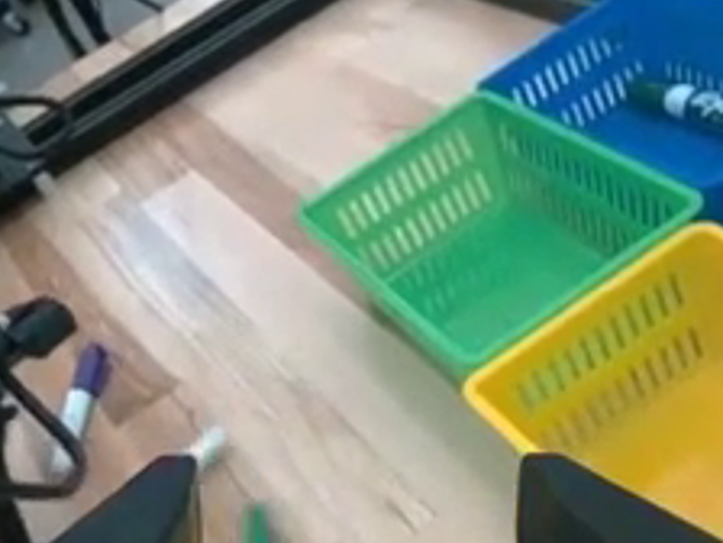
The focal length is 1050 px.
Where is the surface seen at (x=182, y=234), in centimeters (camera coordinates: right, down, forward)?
(-10.9, -2.2, 62.6)

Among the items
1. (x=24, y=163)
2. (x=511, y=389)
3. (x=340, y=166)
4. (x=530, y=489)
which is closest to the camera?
(x=530, y=489)

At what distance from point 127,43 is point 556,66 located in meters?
0.440

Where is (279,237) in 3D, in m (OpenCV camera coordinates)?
(-0.048, -0.019, 0.588)

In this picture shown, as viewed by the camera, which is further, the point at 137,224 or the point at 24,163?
the point at 24,163

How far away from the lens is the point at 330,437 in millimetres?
455

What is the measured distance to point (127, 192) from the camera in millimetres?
690

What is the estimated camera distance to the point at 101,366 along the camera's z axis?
0.540 m

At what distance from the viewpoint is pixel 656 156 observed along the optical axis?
0.527 metres

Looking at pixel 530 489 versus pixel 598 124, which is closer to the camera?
pixel 530 489

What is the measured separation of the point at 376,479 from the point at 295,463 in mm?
40

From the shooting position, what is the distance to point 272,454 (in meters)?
0.459

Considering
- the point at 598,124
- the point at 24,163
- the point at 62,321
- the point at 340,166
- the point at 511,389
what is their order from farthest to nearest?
the point at 24,163, the point at 340,166, the point at 598,124, the point at 62,321, the point at 511,389

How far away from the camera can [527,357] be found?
0.376 meters

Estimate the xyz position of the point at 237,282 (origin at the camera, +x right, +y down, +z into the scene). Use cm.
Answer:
(-6.9, 0.7, 56.9)

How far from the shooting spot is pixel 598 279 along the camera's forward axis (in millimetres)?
393

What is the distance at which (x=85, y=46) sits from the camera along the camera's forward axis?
163.7 centimetres

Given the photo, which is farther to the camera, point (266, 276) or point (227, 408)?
point (266, 276)

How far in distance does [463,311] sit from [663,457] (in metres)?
0.127

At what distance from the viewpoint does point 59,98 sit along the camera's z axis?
0.802 m

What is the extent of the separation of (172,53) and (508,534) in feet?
1.748

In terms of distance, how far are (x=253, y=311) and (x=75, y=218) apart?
206 mm

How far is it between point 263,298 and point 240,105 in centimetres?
22.6
